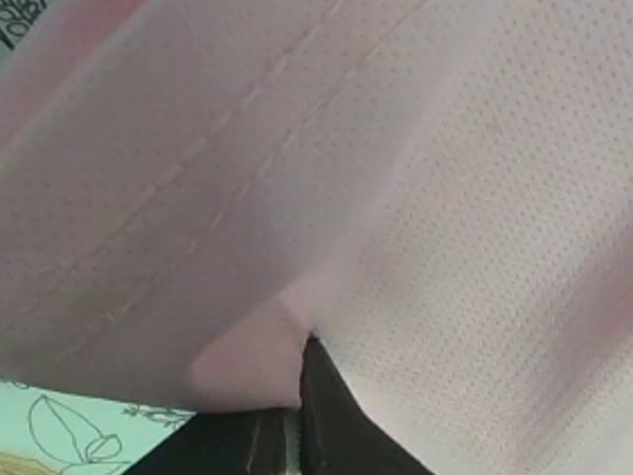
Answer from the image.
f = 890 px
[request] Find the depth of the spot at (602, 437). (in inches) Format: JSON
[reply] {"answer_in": 6.4}
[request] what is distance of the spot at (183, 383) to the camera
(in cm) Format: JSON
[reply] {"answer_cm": 12.1}
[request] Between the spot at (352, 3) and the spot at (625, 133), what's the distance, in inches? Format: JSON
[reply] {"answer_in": 1.7}
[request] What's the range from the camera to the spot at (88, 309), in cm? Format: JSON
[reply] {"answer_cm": 11.0}
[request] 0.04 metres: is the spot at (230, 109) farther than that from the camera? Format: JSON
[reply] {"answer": true}
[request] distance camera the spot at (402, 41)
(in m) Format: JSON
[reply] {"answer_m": 0.100}
